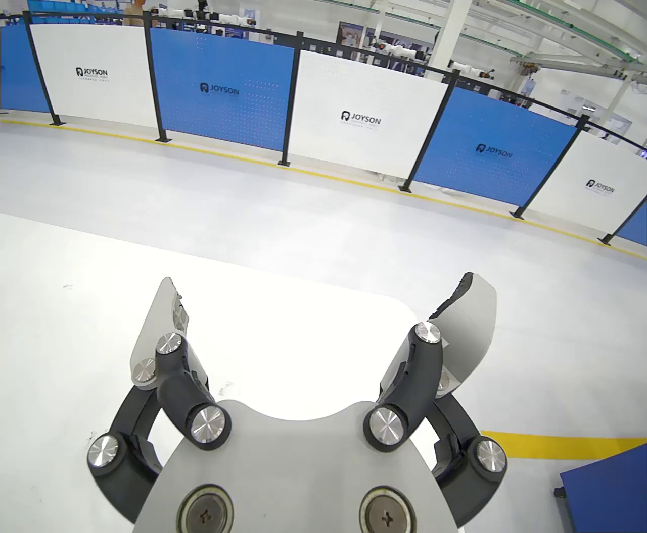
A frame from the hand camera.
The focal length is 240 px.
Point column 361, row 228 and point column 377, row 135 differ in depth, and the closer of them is point column 361, row 228.
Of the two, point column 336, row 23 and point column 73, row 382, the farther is point column 336, row 23.
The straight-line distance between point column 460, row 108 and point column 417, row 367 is 2.98m.
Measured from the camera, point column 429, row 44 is 3.48m away.
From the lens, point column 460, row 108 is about 2.20m away.
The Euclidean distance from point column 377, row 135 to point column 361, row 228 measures 1.20m.
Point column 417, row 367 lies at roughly 0.07m from the camera.
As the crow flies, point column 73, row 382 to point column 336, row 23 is 5.17m.
